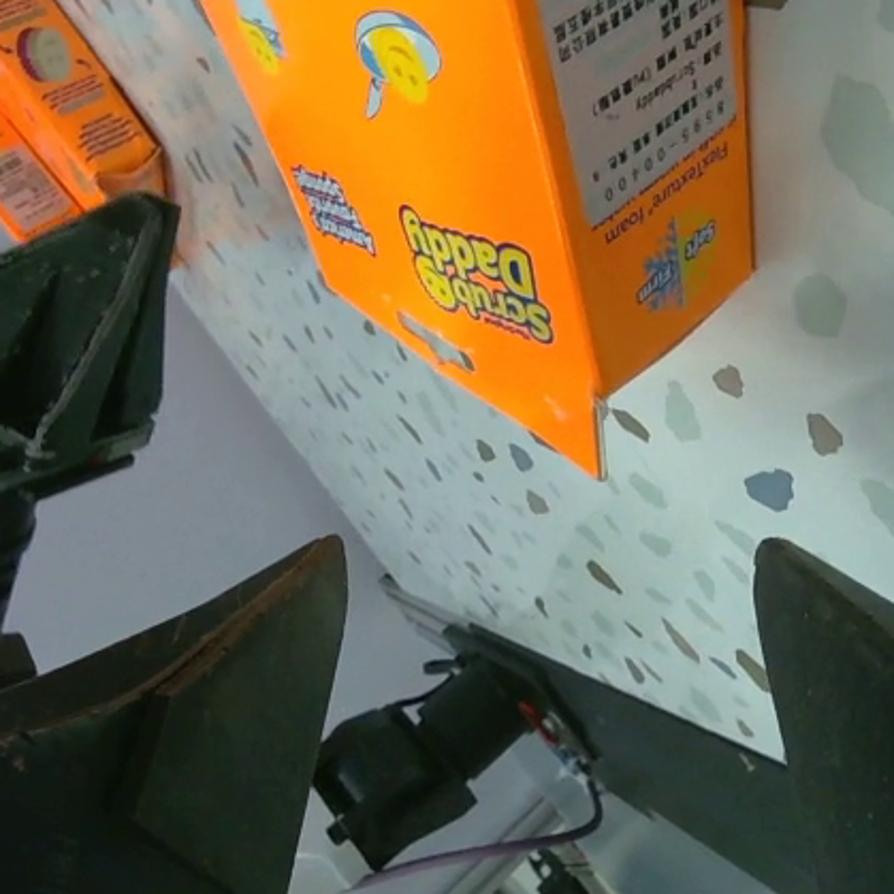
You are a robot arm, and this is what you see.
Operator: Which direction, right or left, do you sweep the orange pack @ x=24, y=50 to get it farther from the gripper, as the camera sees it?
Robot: left
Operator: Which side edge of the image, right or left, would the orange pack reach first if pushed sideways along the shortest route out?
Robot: left
